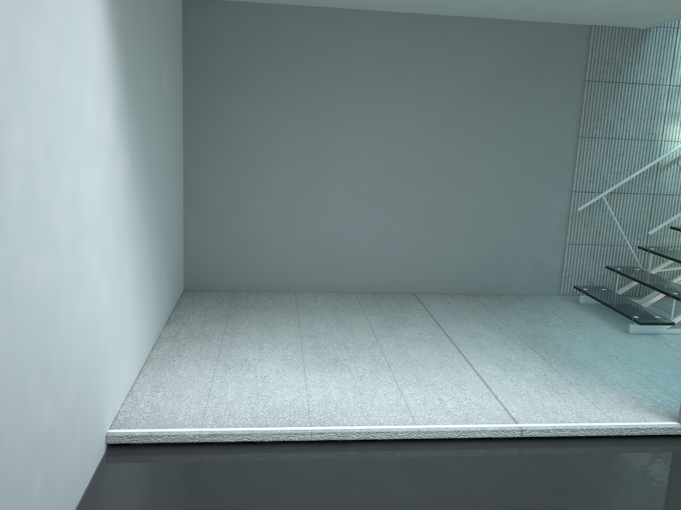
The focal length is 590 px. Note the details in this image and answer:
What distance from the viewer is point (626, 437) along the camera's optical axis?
101 inches

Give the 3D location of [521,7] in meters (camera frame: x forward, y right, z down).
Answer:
(3.71, 1.14, -1.43)

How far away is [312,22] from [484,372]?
2531mm

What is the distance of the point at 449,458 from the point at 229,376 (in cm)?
113

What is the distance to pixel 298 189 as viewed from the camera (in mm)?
4204

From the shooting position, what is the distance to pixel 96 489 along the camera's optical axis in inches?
81.1

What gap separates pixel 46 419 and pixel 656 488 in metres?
2.14

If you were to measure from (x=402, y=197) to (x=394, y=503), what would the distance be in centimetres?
256

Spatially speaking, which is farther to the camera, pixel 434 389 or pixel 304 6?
pixel 304 6

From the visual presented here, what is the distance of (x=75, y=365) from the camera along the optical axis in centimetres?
192

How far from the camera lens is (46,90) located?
1623mm

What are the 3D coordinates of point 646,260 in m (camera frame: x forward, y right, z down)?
(4.59, 2.39, 0.20)

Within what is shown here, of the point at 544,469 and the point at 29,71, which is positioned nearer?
the point at 29,71

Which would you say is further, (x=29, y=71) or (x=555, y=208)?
(x=555, y=208)

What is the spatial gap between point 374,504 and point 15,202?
4.90ft

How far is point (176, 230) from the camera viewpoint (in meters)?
3.87

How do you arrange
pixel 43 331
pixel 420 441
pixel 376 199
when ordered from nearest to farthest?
pixel 43 331 < pixel 420 441 < pixel 376 199

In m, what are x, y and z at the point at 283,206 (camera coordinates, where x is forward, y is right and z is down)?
(4.21, -0.41, -0.20)

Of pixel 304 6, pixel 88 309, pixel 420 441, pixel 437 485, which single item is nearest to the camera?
pixel 88 309

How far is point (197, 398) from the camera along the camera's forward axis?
8.64ft

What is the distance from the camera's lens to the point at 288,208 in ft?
13.9

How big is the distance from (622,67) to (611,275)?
157 cm

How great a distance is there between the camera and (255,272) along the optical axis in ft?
14.0
